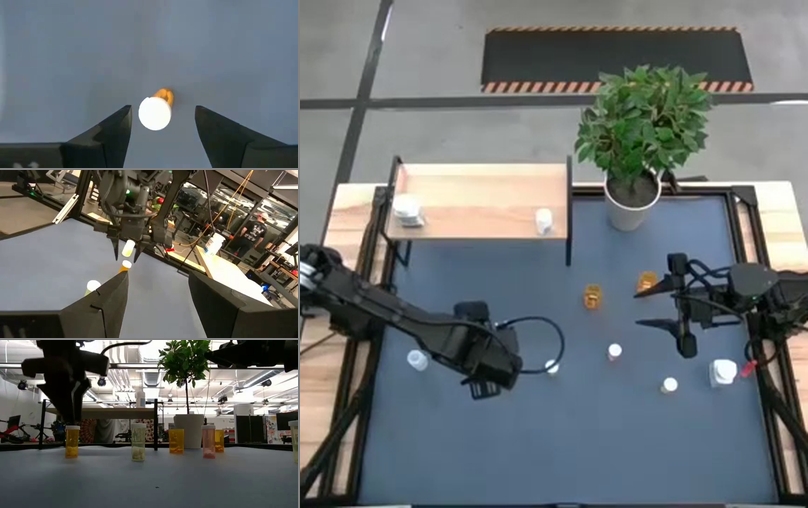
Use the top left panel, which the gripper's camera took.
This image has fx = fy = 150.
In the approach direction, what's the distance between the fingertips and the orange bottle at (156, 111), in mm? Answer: Looks like 6 mm.
